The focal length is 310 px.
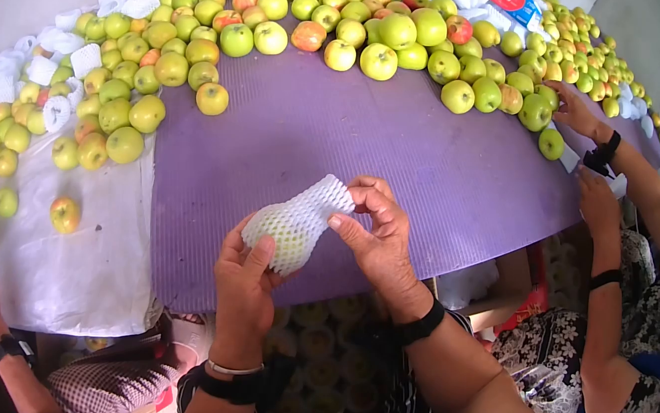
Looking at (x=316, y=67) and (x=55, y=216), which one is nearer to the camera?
(x=55, y=216)

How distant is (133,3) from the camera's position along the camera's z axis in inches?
18.14

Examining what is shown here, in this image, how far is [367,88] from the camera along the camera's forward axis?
0.522 metres

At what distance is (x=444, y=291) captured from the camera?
29.39 inches

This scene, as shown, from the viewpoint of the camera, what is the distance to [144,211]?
0.408 m

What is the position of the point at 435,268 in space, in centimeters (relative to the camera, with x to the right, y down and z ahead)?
(15.4, 8.8, 41.7)

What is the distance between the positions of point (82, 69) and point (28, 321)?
522 mm

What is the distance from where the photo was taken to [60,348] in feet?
1.561

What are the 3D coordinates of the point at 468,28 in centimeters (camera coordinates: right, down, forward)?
(29.7, -34.2, 49.2)

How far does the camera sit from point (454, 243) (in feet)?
1.427

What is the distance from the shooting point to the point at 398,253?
0.300 meters

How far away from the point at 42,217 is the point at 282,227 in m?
0.473

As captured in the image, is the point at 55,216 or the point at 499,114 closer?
the point at 55,216

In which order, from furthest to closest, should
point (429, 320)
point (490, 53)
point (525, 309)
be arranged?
1. point (525, 309)
2. point (490, 53)
3. point (429, 320)

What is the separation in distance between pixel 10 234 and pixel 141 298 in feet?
1.228

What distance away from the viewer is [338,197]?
0.316 m

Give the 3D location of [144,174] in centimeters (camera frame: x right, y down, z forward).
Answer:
(-29.8, -5.1, 42.8)

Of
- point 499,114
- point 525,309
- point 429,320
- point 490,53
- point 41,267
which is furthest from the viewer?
point 525,309

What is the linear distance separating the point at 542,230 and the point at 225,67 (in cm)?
66.3

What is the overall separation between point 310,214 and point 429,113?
33.8 centimetres

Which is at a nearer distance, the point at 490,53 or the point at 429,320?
the point at 429,320

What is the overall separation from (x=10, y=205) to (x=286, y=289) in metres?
0.567

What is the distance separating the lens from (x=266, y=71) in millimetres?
511
